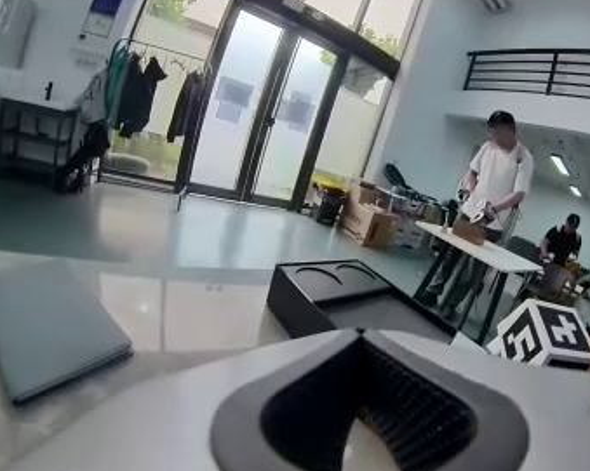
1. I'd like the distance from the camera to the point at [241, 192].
~3.46 meters
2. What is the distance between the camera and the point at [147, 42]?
~2.31 meters
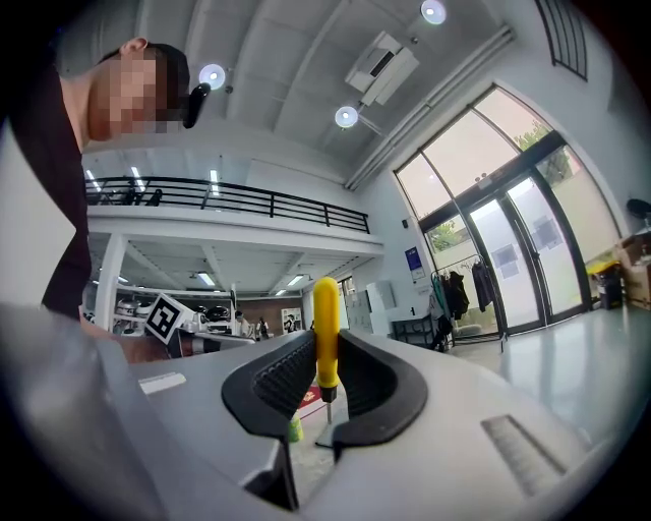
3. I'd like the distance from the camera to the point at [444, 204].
~2.65 meters
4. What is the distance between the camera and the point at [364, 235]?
~3.53 meters
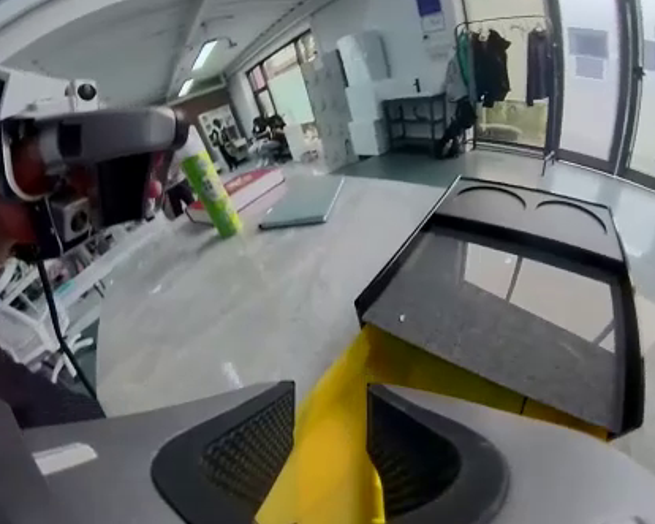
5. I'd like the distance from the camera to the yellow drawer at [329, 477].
~0.14 meters
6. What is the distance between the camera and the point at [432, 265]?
~0.21 meters
